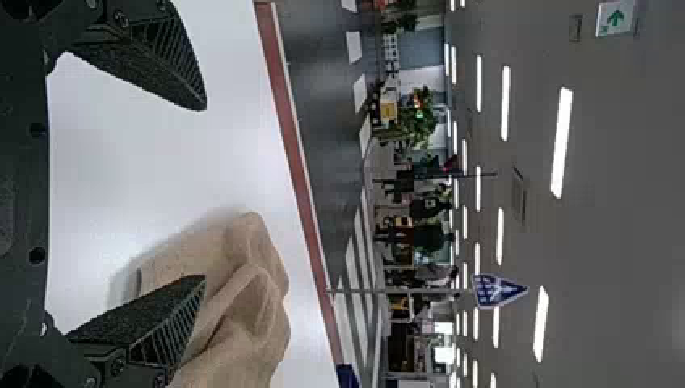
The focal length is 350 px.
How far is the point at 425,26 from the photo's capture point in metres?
9.994

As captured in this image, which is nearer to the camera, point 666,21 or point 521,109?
point 666,21

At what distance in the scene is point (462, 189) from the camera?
29.353 ft

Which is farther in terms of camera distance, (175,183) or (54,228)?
(175,183)

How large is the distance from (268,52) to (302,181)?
1155mm

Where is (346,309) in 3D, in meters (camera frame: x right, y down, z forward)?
(0.057, 1.691, 5.045)

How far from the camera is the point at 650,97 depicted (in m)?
2.479

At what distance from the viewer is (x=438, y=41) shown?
32.773 ft

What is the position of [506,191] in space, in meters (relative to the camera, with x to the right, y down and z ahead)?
(3.015, -0.015, 6.418)

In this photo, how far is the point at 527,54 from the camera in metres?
4.898

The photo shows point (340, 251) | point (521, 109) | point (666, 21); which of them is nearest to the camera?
point (666, 21)

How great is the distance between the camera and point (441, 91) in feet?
32.558

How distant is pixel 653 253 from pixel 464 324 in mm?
6700

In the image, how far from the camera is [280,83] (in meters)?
2.887

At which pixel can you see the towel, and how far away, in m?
(246, 298), 0.393 m

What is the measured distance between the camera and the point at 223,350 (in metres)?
0.344

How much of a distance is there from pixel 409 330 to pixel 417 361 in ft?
2.397

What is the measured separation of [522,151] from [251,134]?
5743mm
